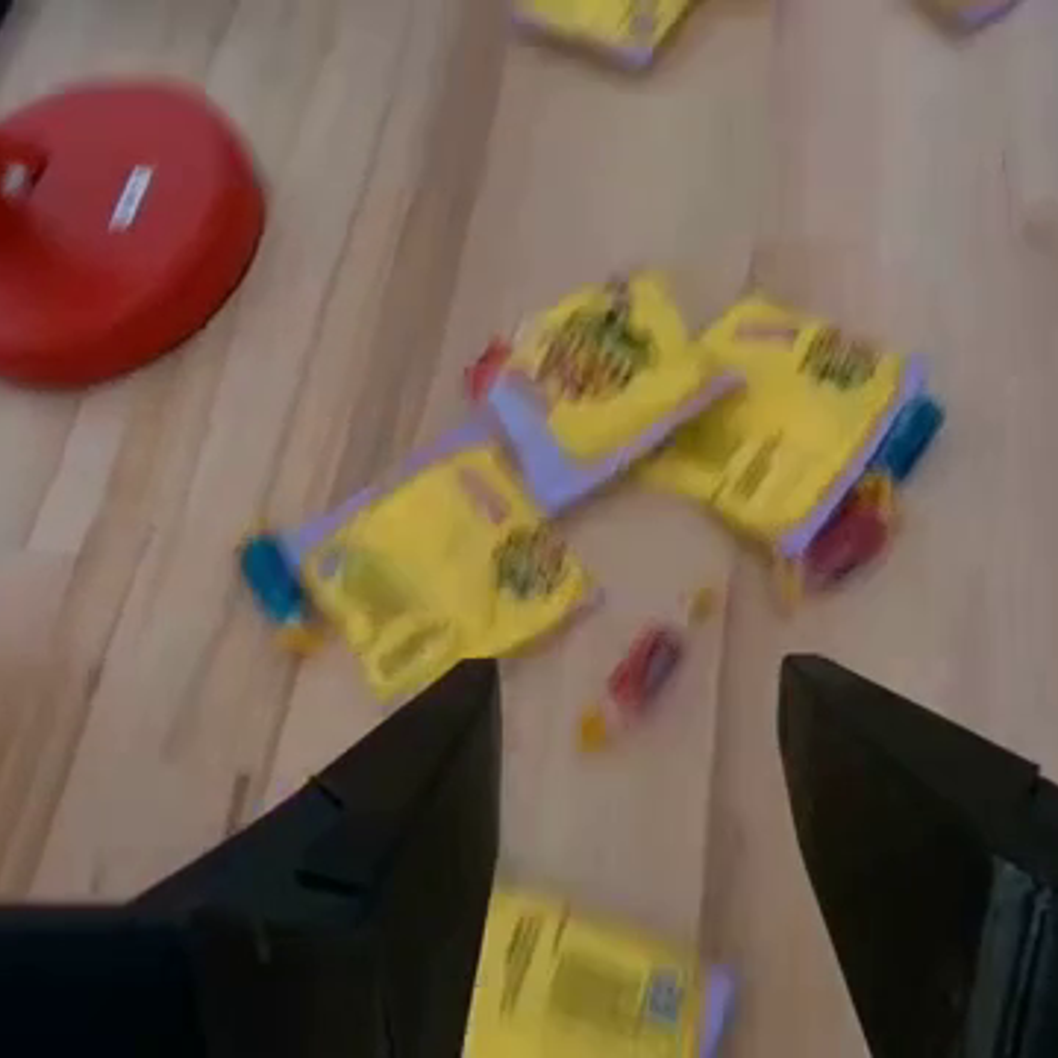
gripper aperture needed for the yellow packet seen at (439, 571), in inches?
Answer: 2.8
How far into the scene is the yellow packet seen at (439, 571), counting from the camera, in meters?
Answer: 0.304
